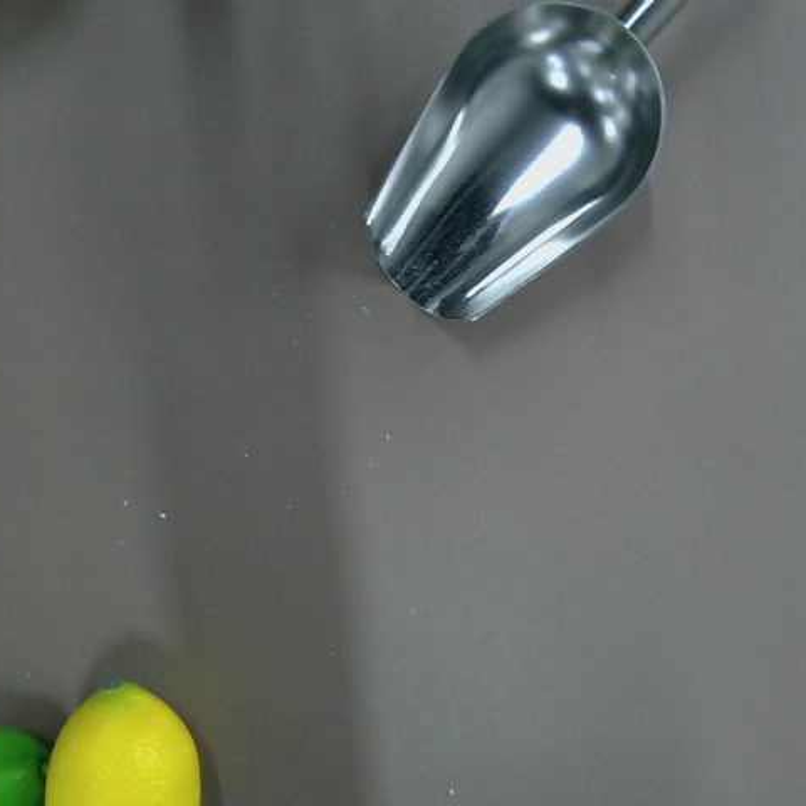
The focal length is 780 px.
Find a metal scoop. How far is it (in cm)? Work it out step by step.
Pixel: (533, 141)
Edge pixels: (444, 80), (621, 202)
Span in the image = sqrt((621 - 444)**2 + (202 - 80)**2) = 215 px
Actual span ~ 9.6 cm
Distance from the camera = focal length * actual span / span in the image = 780 * 9.6 / 215 = 34.8 cm
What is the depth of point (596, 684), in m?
0.391
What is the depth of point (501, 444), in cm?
38.5
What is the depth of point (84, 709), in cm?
35.7
